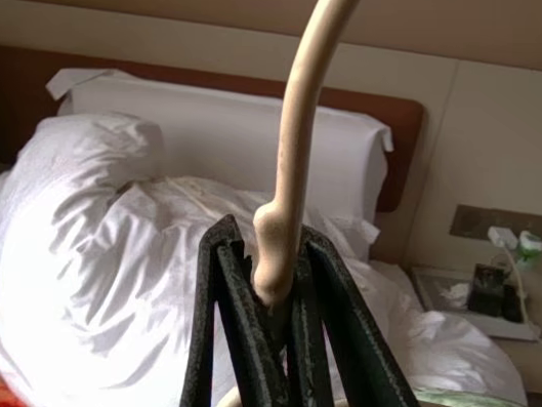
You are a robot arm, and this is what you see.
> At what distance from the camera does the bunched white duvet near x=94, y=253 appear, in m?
Roughly 0.95 meters.
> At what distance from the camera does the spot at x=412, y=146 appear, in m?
Roughly 1.63 meters.
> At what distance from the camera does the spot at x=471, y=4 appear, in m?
Roughly 1.60 meters.
